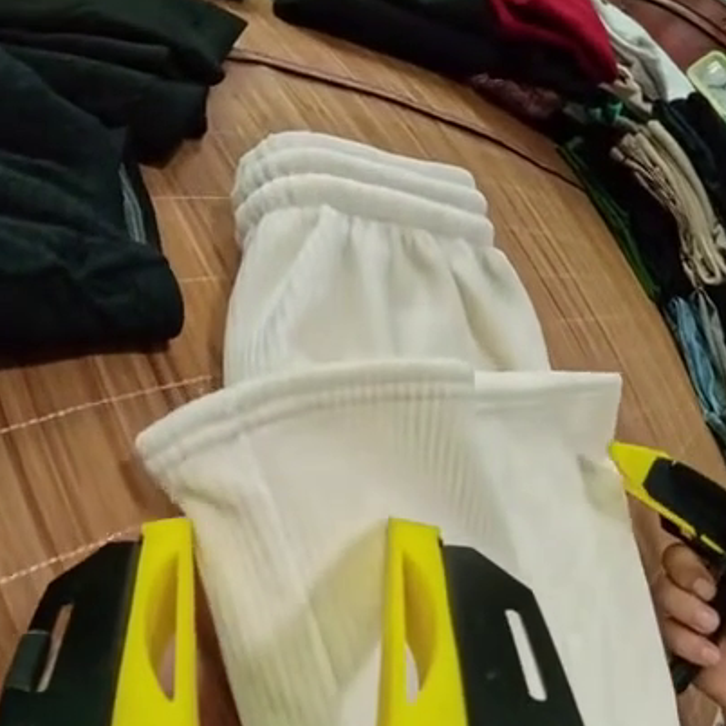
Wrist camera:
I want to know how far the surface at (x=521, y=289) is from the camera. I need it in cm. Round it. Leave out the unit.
36
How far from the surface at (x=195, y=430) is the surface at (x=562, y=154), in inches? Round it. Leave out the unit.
41
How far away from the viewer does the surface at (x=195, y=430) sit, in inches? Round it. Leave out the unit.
7
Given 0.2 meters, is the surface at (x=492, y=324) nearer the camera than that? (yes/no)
no
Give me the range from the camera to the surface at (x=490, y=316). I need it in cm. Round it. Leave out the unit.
33
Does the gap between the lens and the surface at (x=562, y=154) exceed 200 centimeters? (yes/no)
no
